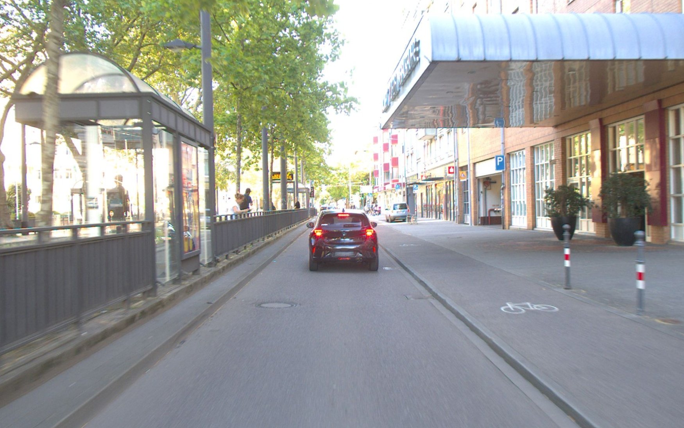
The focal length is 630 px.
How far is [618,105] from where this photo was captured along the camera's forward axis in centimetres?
2069

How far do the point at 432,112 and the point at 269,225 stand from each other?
22.8 ft

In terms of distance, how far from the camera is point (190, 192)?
10525 mm

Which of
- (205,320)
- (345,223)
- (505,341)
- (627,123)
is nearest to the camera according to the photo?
(505,341)

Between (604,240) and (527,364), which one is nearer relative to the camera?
(527,364)

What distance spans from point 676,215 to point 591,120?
5.84 metres

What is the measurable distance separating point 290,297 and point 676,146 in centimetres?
1308

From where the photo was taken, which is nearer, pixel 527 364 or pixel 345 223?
pixel 527 364

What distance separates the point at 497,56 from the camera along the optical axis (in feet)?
46.3

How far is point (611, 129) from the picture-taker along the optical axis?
72.2 ft

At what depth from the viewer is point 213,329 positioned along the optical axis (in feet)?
27.1

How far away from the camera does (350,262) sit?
14424 mm

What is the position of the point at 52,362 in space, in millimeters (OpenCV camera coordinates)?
(-2306, 1130, 5085)

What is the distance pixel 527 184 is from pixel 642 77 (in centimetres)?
1456

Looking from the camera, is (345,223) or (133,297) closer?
(133,297)

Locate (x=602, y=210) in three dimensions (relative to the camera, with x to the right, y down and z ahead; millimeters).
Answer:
(7831, -102, 18842)

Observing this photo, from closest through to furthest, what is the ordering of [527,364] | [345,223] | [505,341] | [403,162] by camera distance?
[527,364] < [505,341] < [345,223] < [403,162]

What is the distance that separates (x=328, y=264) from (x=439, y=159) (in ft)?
131

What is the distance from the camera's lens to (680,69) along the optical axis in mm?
15127

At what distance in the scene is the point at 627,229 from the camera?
59.4 feet

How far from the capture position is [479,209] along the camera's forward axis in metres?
41.3

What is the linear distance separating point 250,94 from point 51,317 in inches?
549

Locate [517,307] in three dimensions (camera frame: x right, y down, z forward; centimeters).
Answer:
(261, 132, 936)
